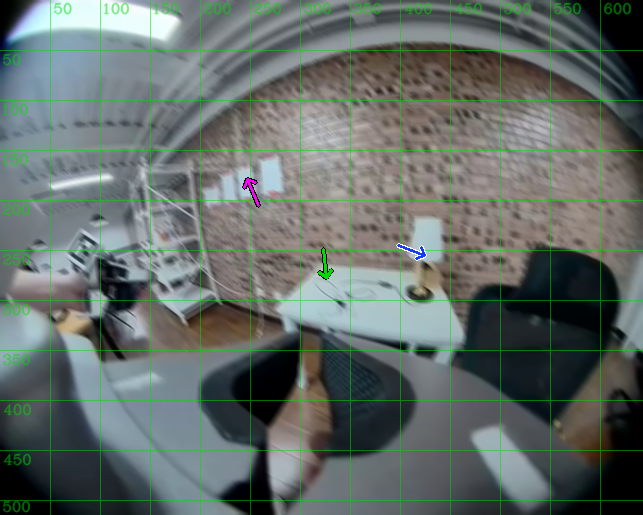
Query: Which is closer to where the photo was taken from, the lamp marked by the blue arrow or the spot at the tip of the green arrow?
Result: lamp marked by the blue arrow
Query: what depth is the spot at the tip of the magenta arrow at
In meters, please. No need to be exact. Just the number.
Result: 1.3
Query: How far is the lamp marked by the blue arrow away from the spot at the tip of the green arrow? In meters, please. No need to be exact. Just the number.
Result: 0.6
